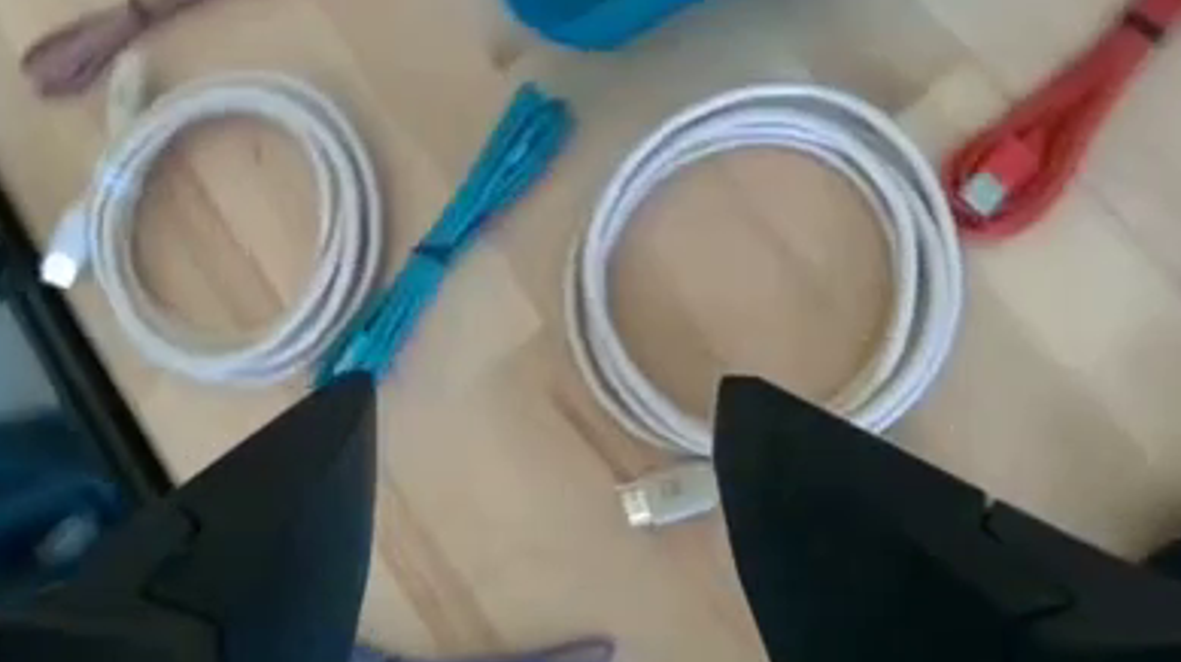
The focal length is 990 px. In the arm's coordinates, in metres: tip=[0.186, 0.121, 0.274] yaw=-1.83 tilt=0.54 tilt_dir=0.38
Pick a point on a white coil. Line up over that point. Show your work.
White coil: pixel (763, 274)
Going straight down, the gripper lands at: (746, 347)
Error right in the picture ≈ 0.007 m
Error up in the picture ≈ 0.028 m
Picture right, in the arm's axes = (cos(yaw), sin(yaw)) = (cos(-1.83), sin(-1.83)) = (-0.256, -0.967)
Picture up, in the arm's axes = (-sin(yaw), cos(yaw)) = (0.967, -0.256)
Move = error right · picture right + error up · picture up = 0.007 · (-0.256, -0.967) + 0.028 · (0.967, -0.256) = (0.025, -0.014) m
Goal = tip + move = (0.186, 0.121) + (0.025, -0.014) = (0.211, 0.107) m
Distance to move = √(0.025² + (-0.014)²) = 0.029 m
Already lined up (within 0.02 m)? 0.029 ≥ 0.02, so no
